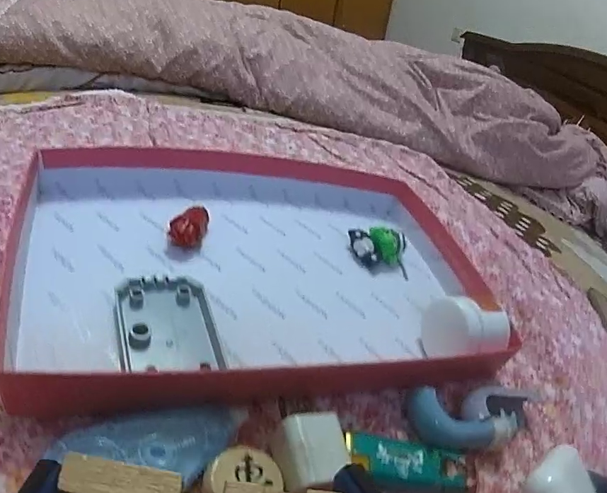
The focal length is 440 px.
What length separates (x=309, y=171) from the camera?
33.0 centimetres

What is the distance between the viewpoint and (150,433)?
14.2 centimetres

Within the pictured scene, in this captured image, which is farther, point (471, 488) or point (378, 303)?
point (378, 303)

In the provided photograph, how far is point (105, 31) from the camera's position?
0.634 metres

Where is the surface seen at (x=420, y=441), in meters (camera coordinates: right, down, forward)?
(0.062, 0.092, 0.196)

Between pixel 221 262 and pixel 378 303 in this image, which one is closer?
pixel 221 262

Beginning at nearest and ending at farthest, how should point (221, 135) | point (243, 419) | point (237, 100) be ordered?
point (243, 419)
point (221, 135)
point (237, 100)

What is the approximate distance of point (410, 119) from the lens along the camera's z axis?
78.5 centimetres

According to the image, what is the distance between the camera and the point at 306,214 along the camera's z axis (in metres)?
0.321

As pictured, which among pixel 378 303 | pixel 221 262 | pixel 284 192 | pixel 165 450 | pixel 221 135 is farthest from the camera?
pixel 221 135

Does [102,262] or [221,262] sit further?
[221,262]

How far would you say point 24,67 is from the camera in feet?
1.987

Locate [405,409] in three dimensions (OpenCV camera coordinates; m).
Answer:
(0.055, 0.079, 0.207)

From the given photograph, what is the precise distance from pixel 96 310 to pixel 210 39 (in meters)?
0.662

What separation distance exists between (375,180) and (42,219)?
0.248 m

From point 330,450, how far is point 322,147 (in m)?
0.467

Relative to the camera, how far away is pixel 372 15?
9.556 feet

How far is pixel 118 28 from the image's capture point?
649 mm

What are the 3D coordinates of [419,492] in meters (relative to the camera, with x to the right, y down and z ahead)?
(0.060, 0.109, 0.176)

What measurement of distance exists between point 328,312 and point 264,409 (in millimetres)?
79

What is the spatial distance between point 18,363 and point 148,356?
0.059 metres

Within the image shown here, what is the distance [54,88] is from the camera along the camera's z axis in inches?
25.11

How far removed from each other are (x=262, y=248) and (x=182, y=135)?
9.10 inches
